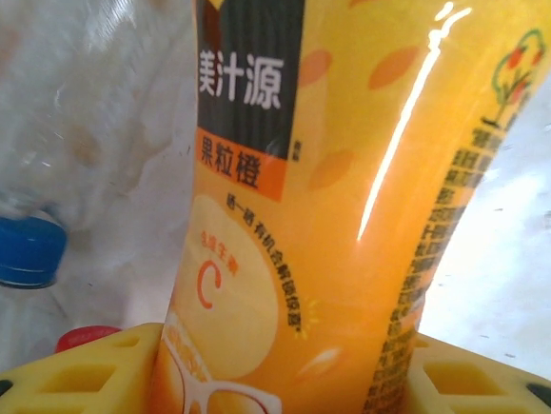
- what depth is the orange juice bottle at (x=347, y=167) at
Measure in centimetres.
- 4.8 centimetres
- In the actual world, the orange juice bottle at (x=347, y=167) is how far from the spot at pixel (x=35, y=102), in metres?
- 0.191 metres
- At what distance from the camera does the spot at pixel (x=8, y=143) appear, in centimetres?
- 18.2 centimetres
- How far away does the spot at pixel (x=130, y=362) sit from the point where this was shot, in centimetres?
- 7.0 centimetres
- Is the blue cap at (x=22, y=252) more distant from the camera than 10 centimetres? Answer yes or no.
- Yes
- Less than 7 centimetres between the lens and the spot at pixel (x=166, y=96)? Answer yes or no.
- No
